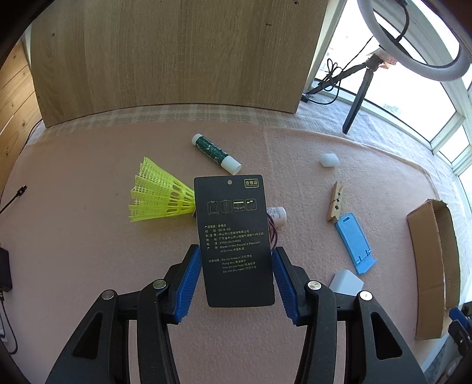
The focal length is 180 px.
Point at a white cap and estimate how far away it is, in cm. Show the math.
Position in the image: (230, 164)
Opposite edges: (223, 159), (238, 171)
Size in pixels = √((238 - 223)² + (171 - 159)²) = 19 px
True size ≈ 2.2 cm
Distance from the camera = focal length · true size / size in pixels = 180 · 2.2 / 19 = 20.8 cm
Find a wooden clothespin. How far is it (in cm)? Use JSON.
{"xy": [336, 195], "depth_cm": 20.6}
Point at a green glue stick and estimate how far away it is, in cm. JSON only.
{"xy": [200, 141], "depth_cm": 20.7}
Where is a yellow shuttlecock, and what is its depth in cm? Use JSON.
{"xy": [159, 195], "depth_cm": 13.8}
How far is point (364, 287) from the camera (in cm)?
16.6
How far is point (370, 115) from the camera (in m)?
0.396
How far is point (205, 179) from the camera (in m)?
0.119
